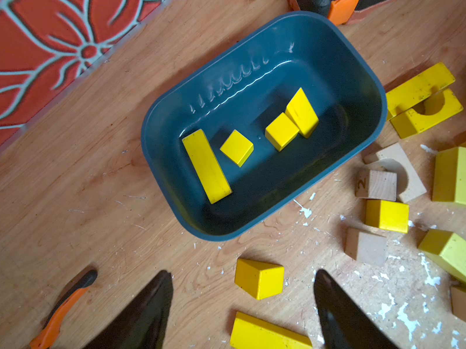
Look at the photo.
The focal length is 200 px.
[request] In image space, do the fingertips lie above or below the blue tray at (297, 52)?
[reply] below
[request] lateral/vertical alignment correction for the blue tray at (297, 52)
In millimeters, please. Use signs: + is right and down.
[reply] (76, -100)
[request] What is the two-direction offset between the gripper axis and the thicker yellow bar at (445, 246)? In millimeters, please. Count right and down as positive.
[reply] (213, 72)
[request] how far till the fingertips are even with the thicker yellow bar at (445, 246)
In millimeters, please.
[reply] 86
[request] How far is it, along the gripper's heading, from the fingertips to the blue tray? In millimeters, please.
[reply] 240
